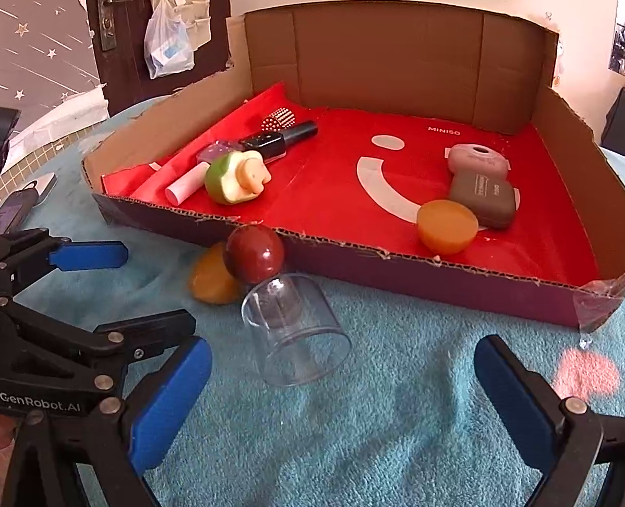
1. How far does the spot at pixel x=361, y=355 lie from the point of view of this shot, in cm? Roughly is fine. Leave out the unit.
14
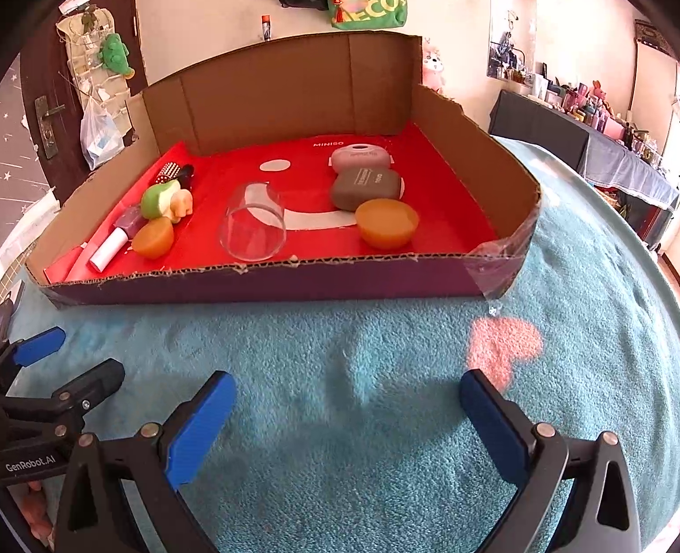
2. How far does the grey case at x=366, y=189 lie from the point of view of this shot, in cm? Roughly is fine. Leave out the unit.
18
